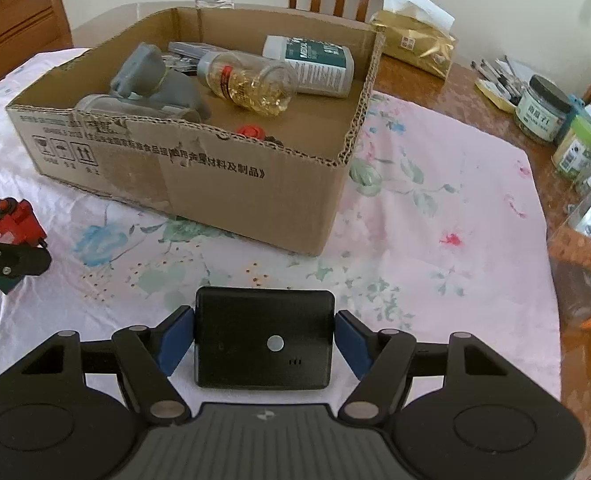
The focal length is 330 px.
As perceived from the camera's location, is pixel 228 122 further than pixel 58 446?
Yes

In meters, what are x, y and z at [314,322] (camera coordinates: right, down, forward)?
(0.008, 0.035, 0.136)

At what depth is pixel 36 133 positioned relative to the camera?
6.65 inches

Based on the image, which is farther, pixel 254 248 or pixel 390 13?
pixel 390 13

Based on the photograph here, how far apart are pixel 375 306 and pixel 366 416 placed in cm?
13.5

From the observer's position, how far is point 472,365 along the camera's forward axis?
0.079 metres

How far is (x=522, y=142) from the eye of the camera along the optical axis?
33.6cm

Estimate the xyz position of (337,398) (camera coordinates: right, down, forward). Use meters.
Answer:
(0.022, 0.077, 0.147)

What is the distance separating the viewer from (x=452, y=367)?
72 millimetres

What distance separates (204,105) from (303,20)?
0.543 feet

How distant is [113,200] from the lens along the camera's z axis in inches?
8.24

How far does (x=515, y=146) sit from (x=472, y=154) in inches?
3.72

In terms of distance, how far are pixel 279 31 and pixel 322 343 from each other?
1.050 ft

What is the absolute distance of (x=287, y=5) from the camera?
100.3cm

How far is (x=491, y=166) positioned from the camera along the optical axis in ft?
0.937

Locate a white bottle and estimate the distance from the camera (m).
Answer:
[314,64], 0.252 m

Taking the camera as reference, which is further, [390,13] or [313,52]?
[390,13]

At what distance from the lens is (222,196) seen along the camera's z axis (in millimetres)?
170
